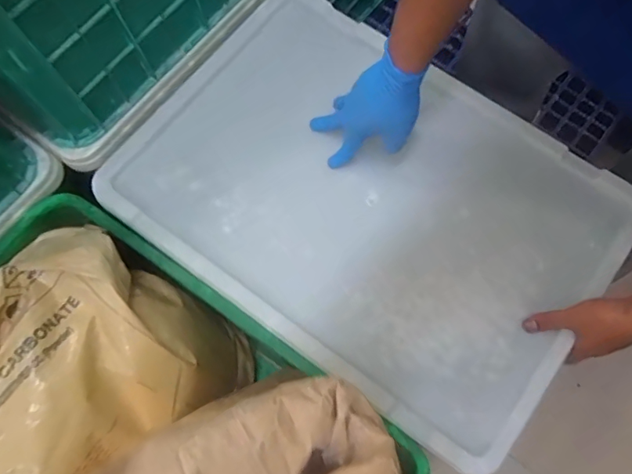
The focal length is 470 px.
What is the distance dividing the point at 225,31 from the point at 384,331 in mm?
494

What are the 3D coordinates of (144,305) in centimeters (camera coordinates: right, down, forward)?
(-21.3, 8.8, 61.2)

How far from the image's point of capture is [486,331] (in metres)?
0.563

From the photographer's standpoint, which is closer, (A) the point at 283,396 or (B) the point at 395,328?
(A) the point at 283,396

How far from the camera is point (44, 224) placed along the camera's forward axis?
68.5cm

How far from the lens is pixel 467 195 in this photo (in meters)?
0.627

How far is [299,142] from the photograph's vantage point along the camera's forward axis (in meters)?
0.679

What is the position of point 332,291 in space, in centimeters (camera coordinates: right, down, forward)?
(2.2, 7.0, 60.4)

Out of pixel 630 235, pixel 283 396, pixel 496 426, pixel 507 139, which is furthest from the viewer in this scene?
pixel 507 139

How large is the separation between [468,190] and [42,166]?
0.559 m

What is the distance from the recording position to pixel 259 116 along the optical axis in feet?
2.303

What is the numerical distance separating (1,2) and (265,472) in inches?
19.88

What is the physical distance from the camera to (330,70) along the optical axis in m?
0.712

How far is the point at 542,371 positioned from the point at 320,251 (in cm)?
31.1

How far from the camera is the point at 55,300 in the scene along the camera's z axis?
1.869 ft

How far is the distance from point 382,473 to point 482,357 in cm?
37.9

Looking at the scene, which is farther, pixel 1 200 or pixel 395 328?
pixel 1 200

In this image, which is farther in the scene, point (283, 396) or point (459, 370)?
point (459, 370)

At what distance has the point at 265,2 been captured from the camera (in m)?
0.745

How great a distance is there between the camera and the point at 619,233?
57.2 cm

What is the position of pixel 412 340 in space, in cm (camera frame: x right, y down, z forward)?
(11.8, 12.7, 56.0)

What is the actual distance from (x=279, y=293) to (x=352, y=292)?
0.307ft

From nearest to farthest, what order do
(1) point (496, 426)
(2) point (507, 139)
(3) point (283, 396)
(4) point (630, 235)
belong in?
(3) point (283, 396)
(1) point (496, 426)
(4) point (630, 235)
(2) point (507, 139)
